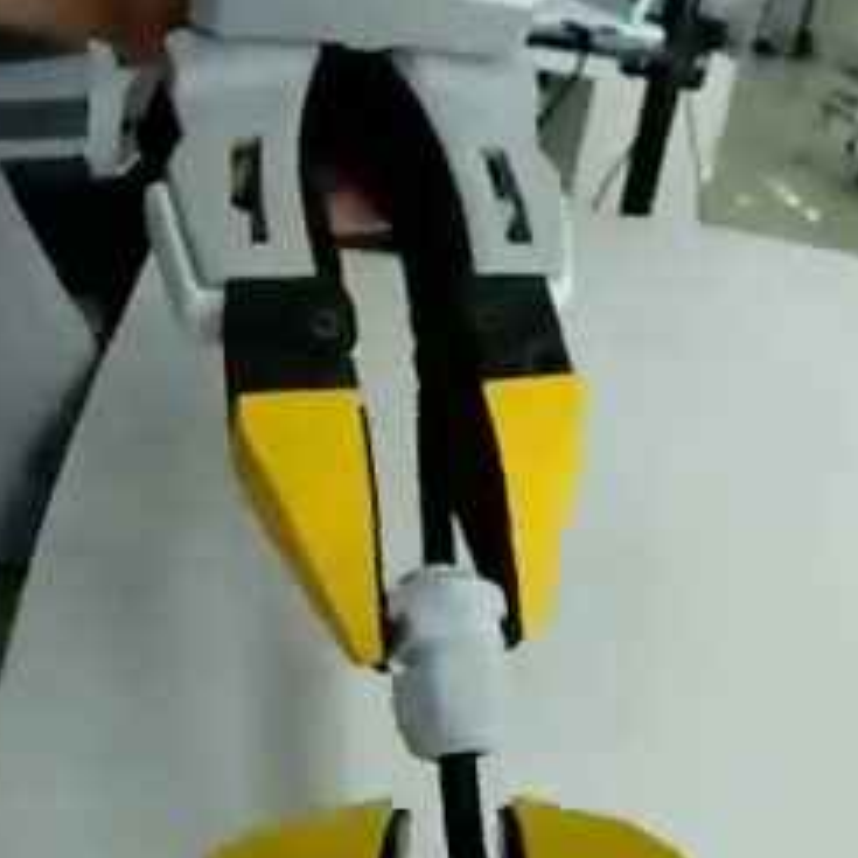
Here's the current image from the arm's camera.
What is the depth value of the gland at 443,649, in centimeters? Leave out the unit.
11.9
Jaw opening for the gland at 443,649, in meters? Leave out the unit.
0.019
